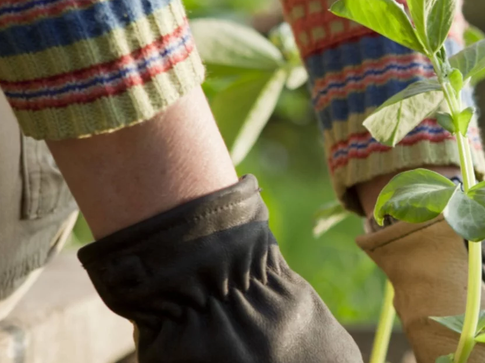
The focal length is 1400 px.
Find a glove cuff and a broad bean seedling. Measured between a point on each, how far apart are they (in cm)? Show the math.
Glove cuff: at (184, 254), depth ≈ 65.1 cm
Broad bean seedling: at (432, 187), depth ≈ 66.4 cm
Difference across the image ≈ 12.0 cm
Depth difference = 66.4 - 65.1 = 1.3 cm
Straight-line distance = √(difference across the image² + depth difference²) = √(12.0² + 1.3²) = 12.1 cm
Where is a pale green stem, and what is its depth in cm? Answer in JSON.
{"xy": [470, 288], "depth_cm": 70.0}
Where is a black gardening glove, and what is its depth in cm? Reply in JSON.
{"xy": [239, 344], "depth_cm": 65.7}
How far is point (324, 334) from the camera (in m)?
0.69
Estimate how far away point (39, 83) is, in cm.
64.1
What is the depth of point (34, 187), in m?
0.85
